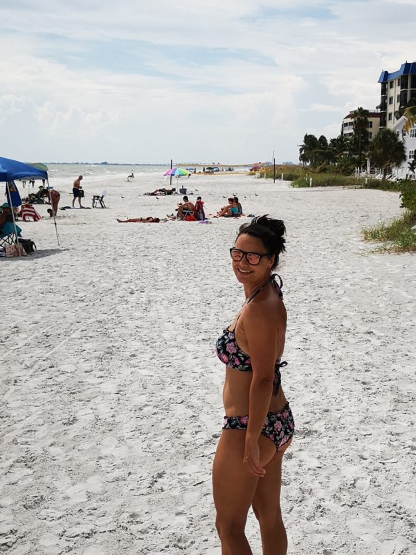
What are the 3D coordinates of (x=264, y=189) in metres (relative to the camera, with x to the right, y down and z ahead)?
(4.44, -6.85, 50.70)

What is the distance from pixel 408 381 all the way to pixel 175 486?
2.92 meters

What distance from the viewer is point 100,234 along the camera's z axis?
2075 centimetres

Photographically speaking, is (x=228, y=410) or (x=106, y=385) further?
(x=106, y=385)

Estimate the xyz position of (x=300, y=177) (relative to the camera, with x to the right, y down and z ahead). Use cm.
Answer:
(858, -916, 5943)

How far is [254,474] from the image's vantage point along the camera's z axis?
2724mm

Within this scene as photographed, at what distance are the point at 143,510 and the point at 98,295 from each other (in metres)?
7.17

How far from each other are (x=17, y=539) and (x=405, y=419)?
3.23 metres

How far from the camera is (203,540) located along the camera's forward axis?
3.81 metres

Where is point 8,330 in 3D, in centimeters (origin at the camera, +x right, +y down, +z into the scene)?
(-269, 74, 894)

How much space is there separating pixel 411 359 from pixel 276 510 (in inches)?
175

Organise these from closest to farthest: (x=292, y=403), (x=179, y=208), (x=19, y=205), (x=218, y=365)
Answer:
(x=292, y=403)
(x=218, y=365)
(x=19, y=205)
(x=179, y=208)

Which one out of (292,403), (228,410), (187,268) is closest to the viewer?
(228,410)

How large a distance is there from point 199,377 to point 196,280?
5676mm

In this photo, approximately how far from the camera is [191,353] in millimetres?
7603

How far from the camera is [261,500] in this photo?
9.59ft

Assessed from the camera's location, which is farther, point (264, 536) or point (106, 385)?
point (106, 385)

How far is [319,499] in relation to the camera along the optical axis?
4.20m

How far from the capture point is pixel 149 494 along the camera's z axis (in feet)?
14.3

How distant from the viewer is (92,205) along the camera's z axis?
35323 millimetres

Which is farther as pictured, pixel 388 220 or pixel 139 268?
pixel 388 220

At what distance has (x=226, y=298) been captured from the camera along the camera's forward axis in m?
10.7

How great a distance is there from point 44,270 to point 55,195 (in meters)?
11.6
